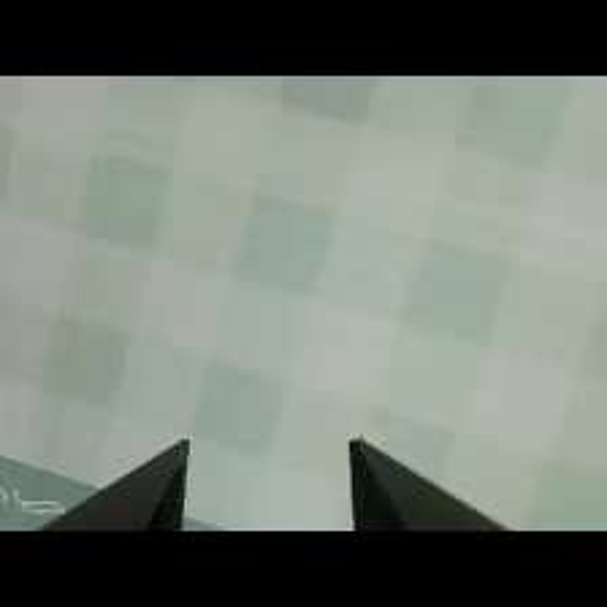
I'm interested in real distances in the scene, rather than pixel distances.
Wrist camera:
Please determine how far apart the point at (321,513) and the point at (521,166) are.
18.1 centimeters.
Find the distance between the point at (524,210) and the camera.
27.1 centimeters.
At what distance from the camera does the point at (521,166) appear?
26.9 centimeters.
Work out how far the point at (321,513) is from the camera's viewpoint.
29.5 centimeters.
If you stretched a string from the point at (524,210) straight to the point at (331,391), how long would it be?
11.6 centimeters.
